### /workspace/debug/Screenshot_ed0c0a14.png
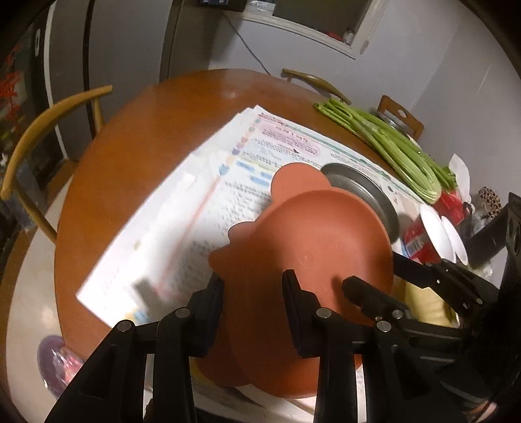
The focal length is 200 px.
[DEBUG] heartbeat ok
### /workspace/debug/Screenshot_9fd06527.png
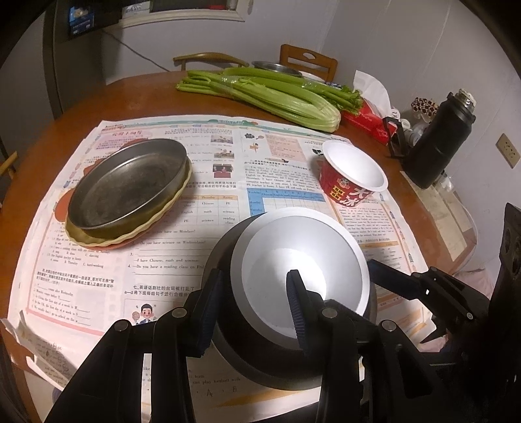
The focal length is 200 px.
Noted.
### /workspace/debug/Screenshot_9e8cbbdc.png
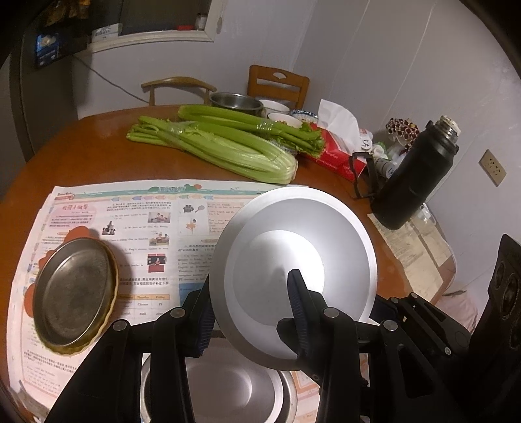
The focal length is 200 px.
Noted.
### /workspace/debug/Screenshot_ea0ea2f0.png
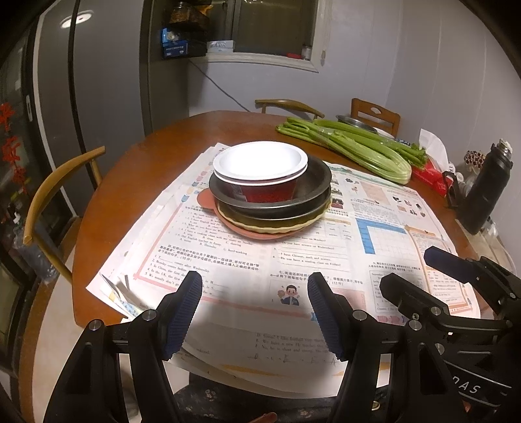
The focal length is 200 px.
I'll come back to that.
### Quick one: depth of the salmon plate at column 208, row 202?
I'd estimate 24.4 centimeters.

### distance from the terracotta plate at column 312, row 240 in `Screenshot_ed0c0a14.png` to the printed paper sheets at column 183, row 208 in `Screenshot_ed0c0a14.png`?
Approximately 11.6 centimeters.

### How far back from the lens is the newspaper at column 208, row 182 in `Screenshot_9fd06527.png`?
It's about 23.5 centimeters away.

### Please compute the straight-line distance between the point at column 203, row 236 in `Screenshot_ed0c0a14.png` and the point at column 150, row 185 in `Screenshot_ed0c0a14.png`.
That's roughly 7.9 centimeters.

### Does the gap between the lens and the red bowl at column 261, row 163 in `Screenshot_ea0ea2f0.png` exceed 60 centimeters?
no

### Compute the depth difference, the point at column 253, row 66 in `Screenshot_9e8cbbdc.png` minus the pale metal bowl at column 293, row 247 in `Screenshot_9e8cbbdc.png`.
Just about 75.5 centimeters.

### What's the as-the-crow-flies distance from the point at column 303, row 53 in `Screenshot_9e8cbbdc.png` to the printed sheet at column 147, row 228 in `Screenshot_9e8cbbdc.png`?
149.0 centimeters

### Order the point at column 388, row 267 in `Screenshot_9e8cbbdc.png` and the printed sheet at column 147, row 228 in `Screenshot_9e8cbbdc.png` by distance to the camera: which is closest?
It's the printed sheet at column 147, row 228 in `Screenshot_9e8cbbdc.png`.

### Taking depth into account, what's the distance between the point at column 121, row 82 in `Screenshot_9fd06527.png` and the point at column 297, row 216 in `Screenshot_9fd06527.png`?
Somewhere around 73.5 centimeters.

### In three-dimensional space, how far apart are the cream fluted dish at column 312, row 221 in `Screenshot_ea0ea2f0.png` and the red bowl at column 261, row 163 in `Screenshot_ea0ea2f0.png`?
About 9.8 centimeters apart.

